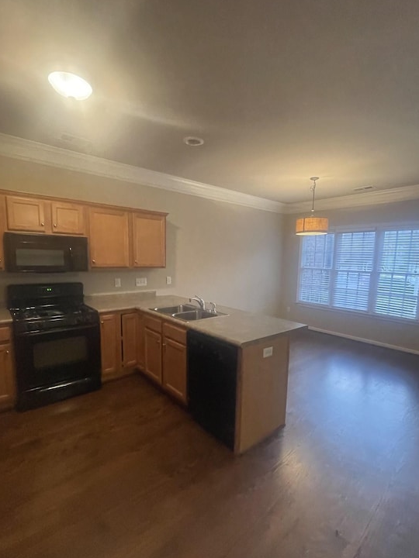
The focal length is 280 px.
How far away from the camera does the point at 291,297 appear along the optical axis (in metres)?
6.30

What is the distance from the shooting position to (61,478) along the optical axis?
1.88 m

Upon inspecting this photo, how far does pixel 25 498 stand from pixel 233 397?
151 centimetres

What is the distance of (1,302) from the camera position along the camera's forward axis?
308cm

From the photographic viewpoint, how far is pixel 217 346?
7.44ft

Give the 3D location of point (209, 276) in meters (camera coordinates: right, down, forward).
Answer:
(0.00, -0.03, 4.97)

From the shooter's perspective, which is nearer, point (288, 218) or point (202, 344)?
point (202, 344)

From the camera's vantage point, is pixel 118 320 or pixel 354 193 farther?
pixel 354 193

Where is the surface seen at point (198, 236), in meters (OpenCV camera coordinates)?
(-0.19, -0.70, 4.76)

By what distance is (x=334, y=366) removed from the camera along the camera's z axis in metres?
3.90

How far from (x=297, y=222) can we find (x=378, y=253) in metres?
2.06

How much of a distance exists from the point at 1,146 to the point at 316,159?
11.3 feet

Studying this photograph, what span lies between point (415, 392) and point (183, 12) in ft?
13.4

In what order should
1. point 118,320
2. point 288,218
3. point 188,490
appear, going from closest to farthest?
point 188,490
point 118,320
point 288,218

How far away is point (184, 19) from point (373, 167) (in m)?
3.05

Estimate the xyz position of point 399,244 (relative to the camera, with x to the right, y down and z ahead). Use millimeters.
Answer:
(3218, -565, 4632)

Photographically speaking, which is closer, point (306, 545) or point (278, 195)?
point (306, 545)

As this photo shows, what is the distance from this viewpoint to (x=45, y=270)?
3004 millimetres

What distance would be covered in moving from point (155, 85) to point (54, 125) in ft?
4.21

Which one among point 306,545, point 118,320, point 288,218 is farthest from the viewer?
point 288,218

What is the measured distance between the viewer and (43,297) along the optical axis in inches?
125

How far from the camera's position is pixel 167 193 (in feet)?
14.2

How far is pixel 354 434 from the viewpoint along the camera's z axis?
7.81 ft
